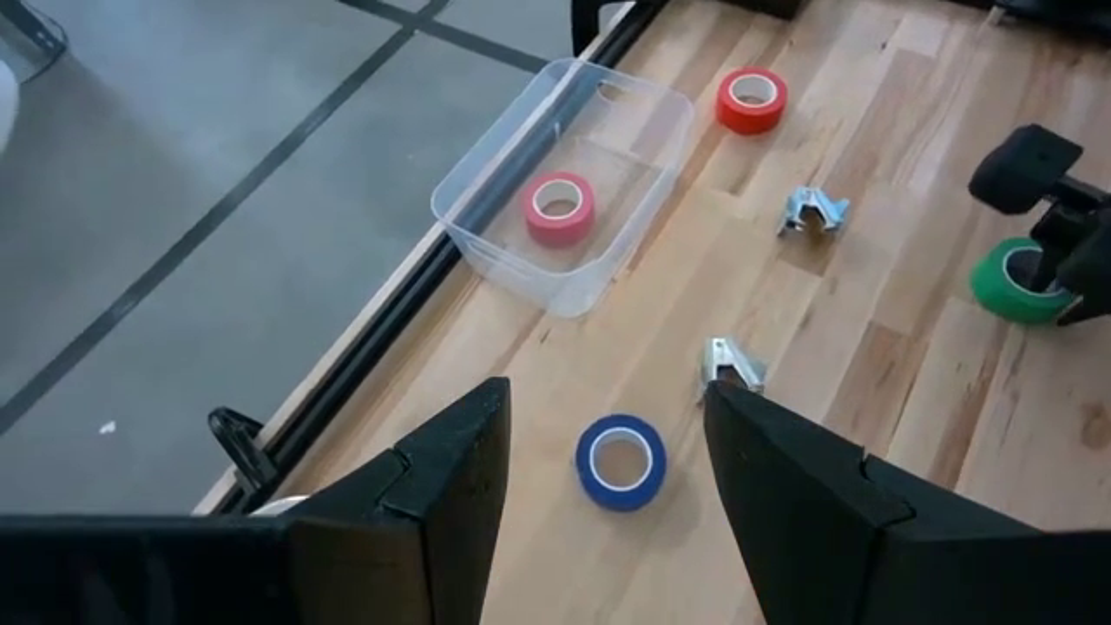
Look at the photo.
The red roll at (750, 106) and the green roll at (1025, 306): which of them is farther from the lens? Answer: red roll
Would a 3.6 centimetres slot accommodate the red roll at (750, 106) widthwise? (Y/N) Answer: N
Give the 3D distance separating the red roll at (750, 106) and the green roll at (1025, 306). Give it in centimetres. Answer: 27.0
